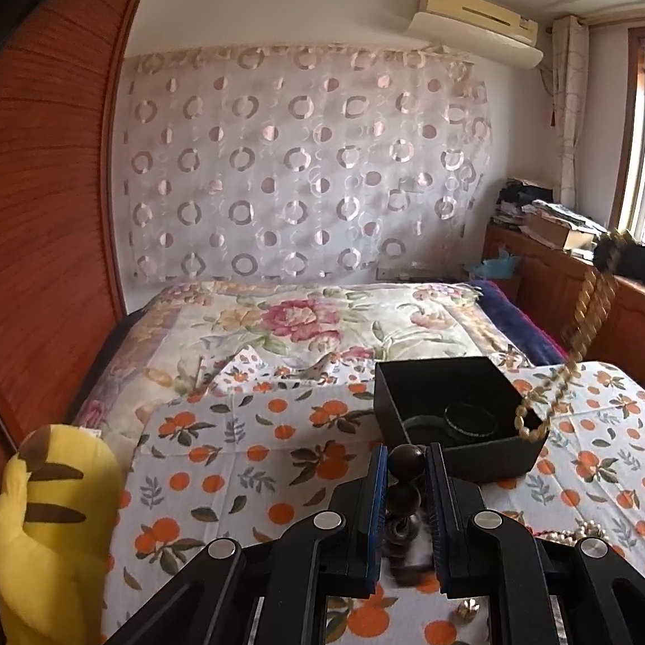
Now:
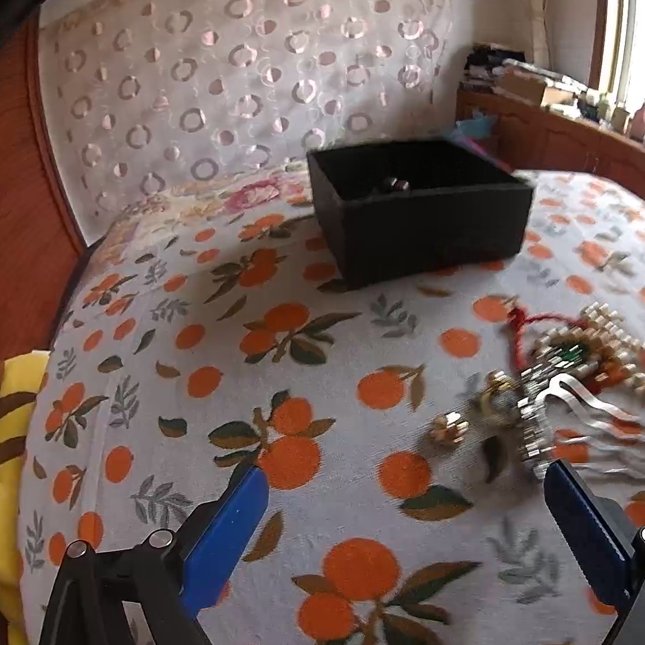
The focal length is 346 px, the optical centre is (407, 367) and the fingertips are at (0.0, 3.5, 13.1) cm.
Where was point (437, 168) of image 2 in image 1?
[475, 384]
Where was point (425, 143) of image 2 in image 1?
[472, 358]
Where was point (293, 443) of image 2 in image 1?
[371, 610]
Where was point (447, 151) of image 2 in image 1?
[485, 371]
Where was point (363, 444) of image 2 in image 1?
[415, 614]
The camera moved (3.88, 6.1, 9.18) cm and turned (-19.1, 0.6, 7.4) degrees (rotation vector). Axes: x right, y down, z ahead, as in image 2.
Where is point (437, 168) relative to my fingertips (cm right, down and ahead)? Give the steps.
In image 1: (475, 384)
Lens distortion: too large to triangulate
Depth ≈ 27.3 cm
Right of the camera ≈ 2.7 cm
Down from the camera ≈ -17.9 cm
Offset = (right, down, depth) − fingertips = (2.7, -17.9, 27.3) − (0.0, 3.5, 13.1) = (2.7, -21.4, 14.2) cm
Would closing now pinch that exact spot? no
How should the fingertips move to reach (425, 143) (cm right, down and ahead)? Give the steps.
In image 1: (472, 358)
Lens distortion: too large to triangulate
Depth ≈ 25.6 cm
Right of the camera ≈ 1.6 cm
Down from the camera ≈ -19.5 cm
Offset = (right, down, depth) − fingertips = (1.6, -19.5, 25.6) − (0.0, 3.5, 13.1) = (1.6, -23.0, 12.5) cm
Would closing now pinch that exact spot? no
